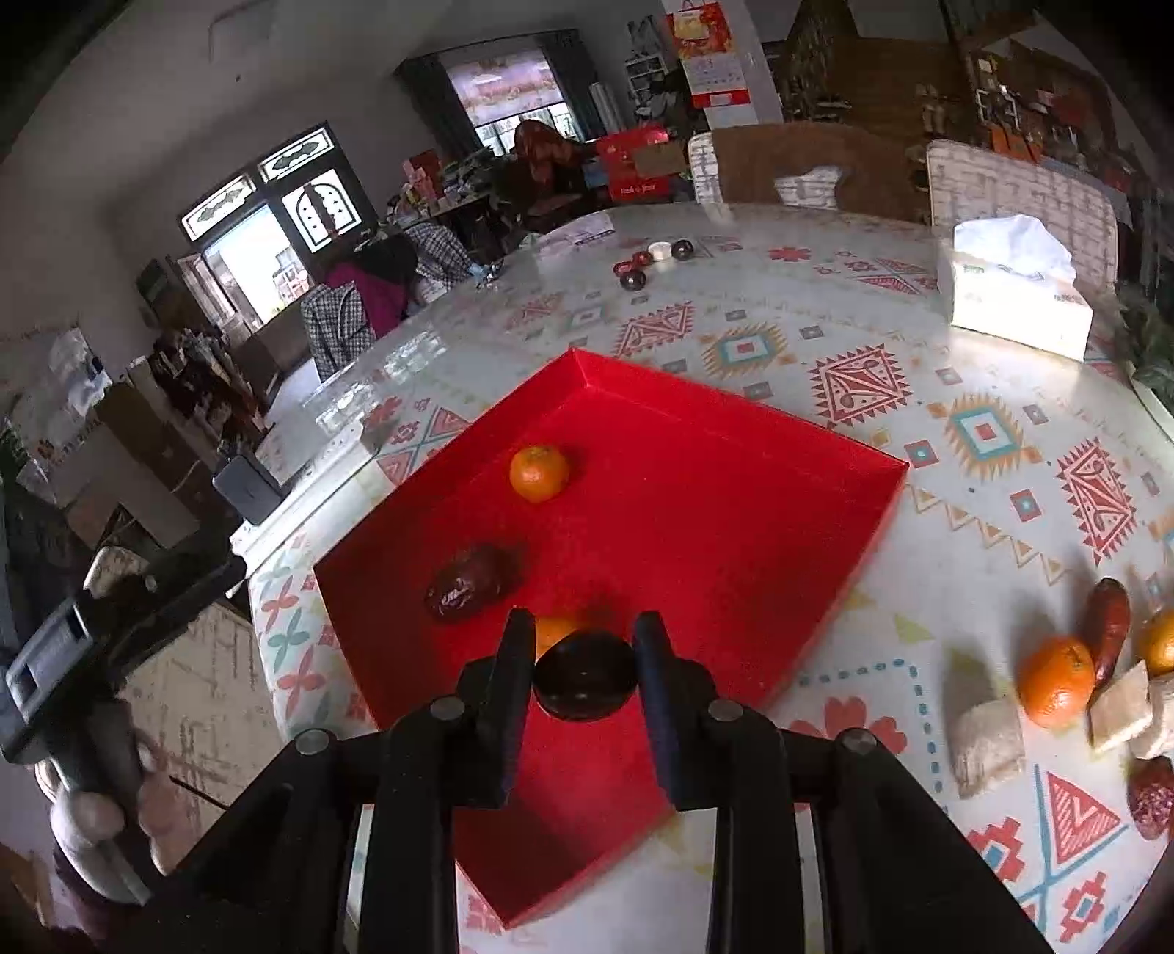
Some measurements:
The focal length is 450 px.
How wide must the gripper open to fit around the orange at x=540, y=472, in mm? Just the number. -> 33
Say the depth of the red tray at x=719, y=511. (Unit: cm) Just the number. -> 21.5
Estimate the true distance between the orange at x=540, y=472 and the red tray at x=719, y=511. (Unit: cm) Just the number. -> 9.7
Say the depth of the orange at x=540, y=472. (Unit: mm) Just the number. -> 243
